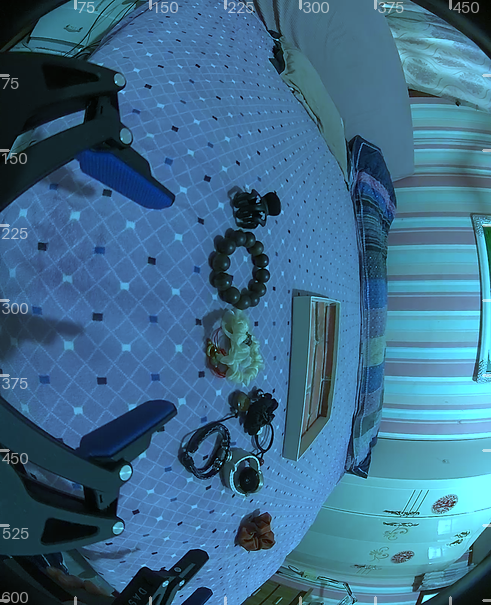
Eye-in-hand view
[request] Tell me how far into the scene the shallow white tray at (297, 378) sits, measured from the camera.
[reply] About 39.4 cm.
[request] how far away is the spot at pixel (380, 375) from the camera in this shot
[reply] About 116.4 cm.
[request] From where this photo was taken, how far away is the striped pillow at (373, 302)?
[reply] About 113.9 cm.
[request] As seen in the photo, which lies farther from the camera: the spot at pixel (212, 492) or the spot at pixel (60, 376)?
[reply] The spot at pixel (212, 492).
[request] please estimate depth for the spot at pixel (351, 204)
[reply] About 106.6 cm.
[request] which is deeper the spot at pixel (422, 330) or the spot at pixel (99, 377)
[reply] The spot at pixel (422, 330).
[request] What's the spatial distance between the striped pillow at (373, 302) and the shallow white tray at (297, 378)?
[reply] About 98.0 cm.
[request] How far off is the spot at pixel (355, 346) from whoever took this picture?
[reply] About 102.8 cm.
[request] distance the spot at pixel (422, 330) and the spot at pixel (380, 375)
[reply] About 69.9 cm.
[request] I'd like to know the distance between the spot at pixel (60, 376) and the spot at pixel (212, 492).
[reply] About 23.9 cm.
